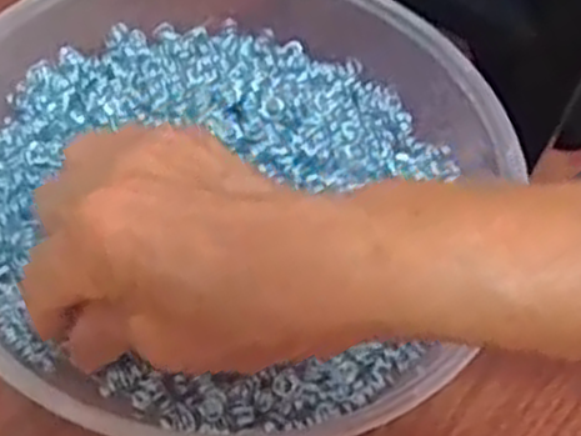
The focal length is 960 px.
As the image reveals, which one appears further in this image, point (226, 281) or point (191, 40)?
point (191, 40)

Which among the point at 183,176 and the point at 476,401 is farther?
the point at 476,401

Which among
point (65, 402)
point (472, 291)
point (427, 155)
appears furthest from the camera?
point (427, 155)

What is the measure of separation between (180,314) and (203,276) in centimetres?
1.4

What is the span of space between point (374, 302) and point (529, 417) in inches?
5.07

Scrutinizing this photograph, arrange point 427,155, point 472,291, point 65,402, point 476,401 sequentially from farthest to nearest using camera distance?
point 427,155, point 476,401, point 65,402, point 472,291

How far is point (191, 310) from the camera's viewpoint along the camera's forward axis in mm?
267

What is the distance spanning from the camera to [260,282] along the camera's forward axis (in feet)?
0.858

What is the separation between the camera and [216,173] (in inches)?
11.32

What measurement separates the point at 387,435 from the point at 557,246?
122mm

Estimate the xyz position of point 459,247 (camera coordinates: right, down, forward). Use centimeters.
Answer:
(4.4, 0.8, 25.8)

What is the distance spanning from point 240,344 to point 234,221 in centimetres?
3.4

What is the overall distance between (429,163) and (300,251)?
15.5cm

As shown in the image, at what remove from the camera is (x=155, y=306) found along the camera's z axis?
27.0 cm

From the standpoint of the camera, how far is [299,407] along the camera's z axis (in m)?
0.333

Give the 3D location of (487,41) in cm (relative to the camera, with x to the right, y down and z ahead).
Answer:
(10.8, -9.7, 54.2)

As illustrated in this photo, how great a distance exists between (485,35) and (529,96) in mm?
41

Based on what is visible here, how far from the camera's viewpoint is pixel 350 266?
262mm

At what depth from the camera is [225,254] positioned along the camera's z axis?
0.868ft

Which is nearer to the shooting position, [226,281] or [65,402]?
[226,281]

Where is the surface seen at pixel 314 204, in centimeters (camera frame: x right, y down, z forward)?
(0.7, -0.4, 27.6)

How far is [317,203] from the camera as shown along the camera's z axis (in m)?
0.276

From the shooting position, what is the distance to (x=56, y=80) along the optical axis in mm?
412
